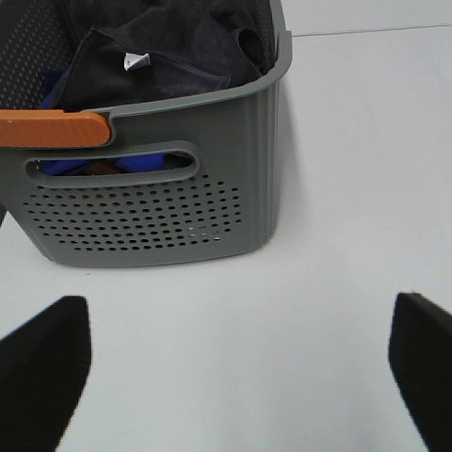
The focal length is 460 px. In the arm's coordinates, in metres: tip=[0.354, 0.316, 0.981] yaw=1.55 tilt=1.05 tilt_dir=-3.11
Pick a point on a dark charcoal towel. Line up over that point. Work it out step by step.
Dark charcoal towel: at (161, 52)
Going straight down, the gripper lands: below the image
Gap right in the image ~ -0.093 m
Gap up in the image ~ 0.379 m
Image right, in the arm's axes = (cos(yaw), sin(yaw)) = (cos(1.55), sin(1.55)) = (0.021, 1.000)
Image up, in the arm's axes = (-sin(yaw), cos(yaw)) = (-1.000, 0.021)
Move = gap right * image right + gap up * image up = -0.093 * (0.021, 1.000) + 0.379 * (-1.000, 0.021) = (-0.381, -0.085) m
New position = tip + move = (0.354, 0.316) + (-0.381, -0.085) = (-0.027, 0.231) m
Distance to move = sqrt((-0.381)**2 + (-0.085)**2) = 0.390 m
Lined up to begin with (within 0.02 m)? 0.390 >= 0.02, so no
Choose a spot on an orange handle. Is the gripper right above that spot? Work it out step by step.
Orange handle: at (21, 127)
Going straight down, the gripper lands: below the image
Gap right in the image ~ -0.143 m
Gap up in the image ~ 0.172 m
Image right, in the arm's axes = (cos(yaw), sin(yaw)) = (cos(1.55), sin(1.55)) = (0.021, 1.000)
Image up, in the arm's axes = (-sin(yaw), cos(yaw)) = (-1.000, 0.021)
Move = gap right * image right + gap up * image up = -0.143 * (0.021, 1.000) + 0.172 * (-1.000, 0.021) = (-0.175, -0.139) m
New position = tip + move = (0.354, 0.316) + (-0.175, -0.139) = (0.179, 0.177) m
Distance to move = sqrt((-0.175)**2 + (-0.139)**2) = 0.223 m
Lined up (within 0.02 m)? 0.223 >= 0.02, so no
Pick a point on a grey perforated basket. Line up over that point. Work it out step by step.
Grey perforated basket: at (143, 213)
Going straight down, the gripper lands: below the image
Gap right in the image ~ -0.091 m
Gap up in the image ~ 0.180 m
Image right, in the arm's axes = (cos(yaw), sin(yaw)) = (cos(1.55), sin(1.55)) = (0.021, 1.000)
Image up, in the arm's axes = (-sin(yaw), cos(yaw)) = (-1.000, 0.021)
Move = gap right * image right + gap up * image up = -0.091 * (0.021, 1.000) + 0.180 * (-1.000, 0.021) = (-0.182, -0.087) m
New position = tip + move = (0.354, 0.316) + (-0.182, -0.087) = (0.172, 0.229) m
Distance to move = sqrt((-0.182)**2 + (-0.087)**2) = 0.202 m
Lined up to begin with (within 0.02 m)? 0.202 >= 0.02, so no
